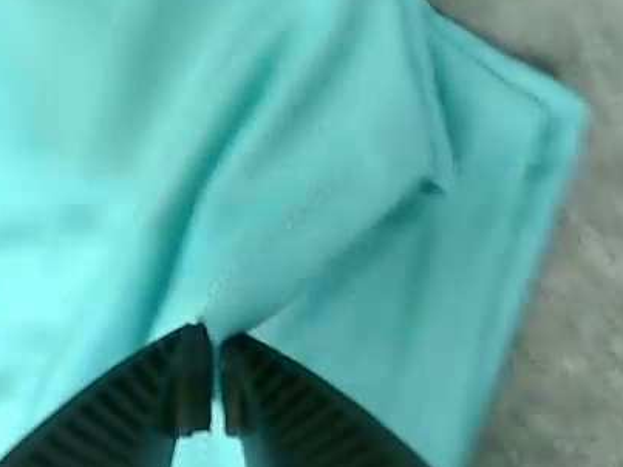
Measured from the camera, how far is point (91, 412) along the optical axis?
4.05 inches

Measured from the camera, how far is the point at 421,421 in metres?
0.152

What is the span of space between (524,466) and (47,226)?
12.2 centimetres

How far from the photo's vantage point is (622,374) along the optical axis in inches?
6.40

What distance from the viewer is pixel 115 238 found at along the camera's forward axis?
143 millimetres

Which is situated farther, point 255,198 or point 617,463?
point 617,463

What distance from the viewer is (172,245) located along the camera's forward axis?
0.468 feet

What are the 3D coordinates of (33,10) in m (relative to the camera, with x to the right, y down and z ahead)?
(-0.058, -0.046, 0.141)

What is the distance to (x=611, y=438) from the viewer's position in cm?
16.6

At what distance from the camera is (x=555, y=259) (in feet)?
0.512

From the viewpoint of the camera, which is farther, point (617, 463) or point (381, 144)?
point (617, 463)

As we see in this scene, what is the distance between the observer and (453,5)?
0.143m

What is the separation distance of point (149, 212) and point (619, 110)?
0.098 metres

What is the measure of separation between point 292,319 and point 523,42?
0.073 metres

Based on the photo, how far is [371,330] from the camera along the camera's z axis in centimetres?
14.9

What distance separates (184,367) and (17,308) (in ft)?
0.177

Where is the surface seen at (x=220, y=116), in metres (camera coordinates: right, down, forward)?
(-0.018, -0.023, 0.137)

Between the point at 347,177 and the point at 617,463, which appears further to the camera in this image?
the point at 617,463

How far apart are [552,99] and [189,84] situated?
7.3 centimetres

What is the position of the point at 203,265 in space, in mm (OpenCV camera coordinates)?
(-22, 7, 142)

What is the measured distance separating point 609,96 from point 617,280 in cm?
4.0
